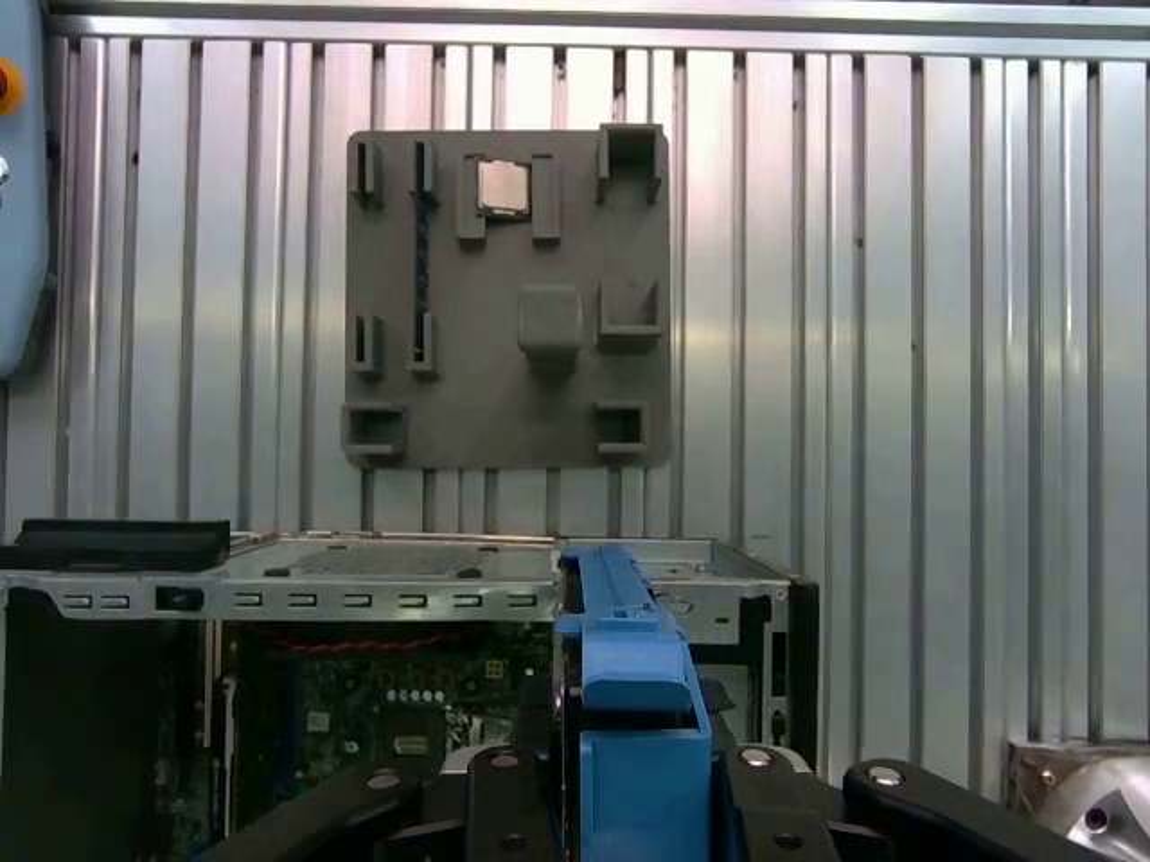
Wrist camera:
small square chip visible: 1
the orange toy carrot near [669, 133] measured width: Not in the image
